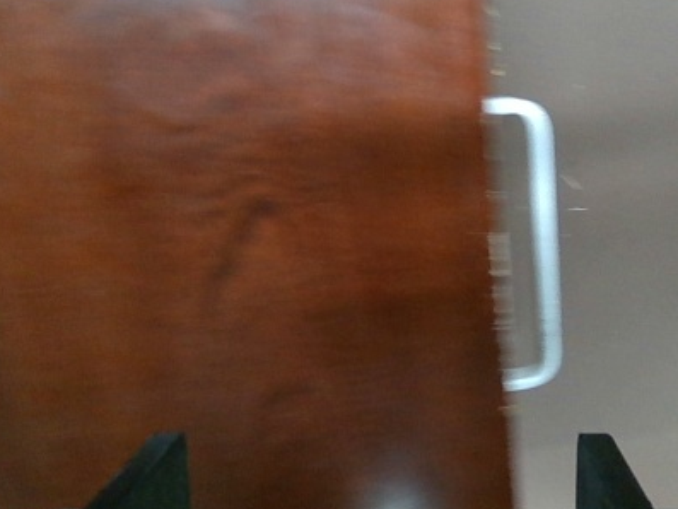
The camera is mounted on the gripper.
1. Determine the distance from the point at (x=537, y=41) to the point at (x=578, y=492). In mm, please.
Roughly 376 millimetres in a straight line.
2. So how far is the point at (x=602, y=257) from the point at (x=357, y=272)? In mm, please.
Around 291 millimetres.
3. How much more distant from the viewpoint is the point at (x=653, y=50) than the point at (x=578, y=492)? In mm, please.
Just about 299 millimetres.
4. Taking depth into account, what's the distance between the point at (x=14, y=335) and the point at (x=653, y=50)? In mm, please.
Around 433 millimetres, point to point.
5. What is the depth value of the point at (x=14, y=335)? In mm, please.
Its depth is about 313 millimetres.
6. Camera-to-point at (x=602, y=257) range? In mm, please.
I'd estimate 506 millimetres.
